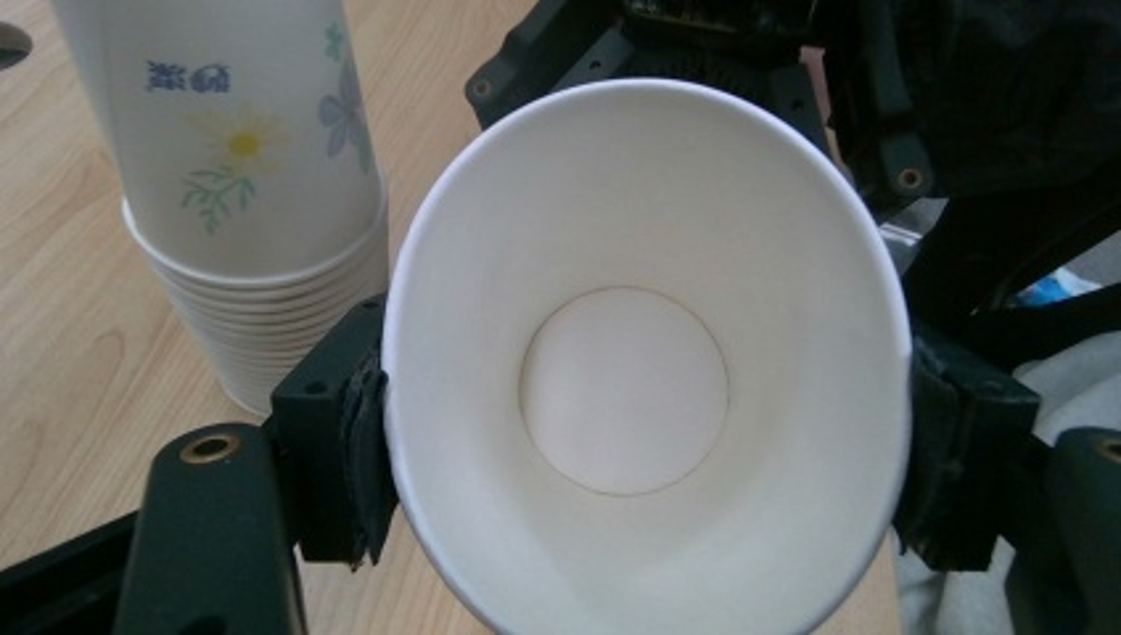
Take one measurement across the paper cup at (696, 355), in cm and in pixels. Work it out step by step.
True size: about 7.1 cm
Edge pixels: (384, 355), (908, 355)
Size in pixels = 908 - 384 = 524 px
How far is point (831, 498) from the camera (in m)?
0.081
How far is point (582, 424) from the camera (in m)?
0.127
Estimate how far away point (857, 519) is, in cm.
7.6
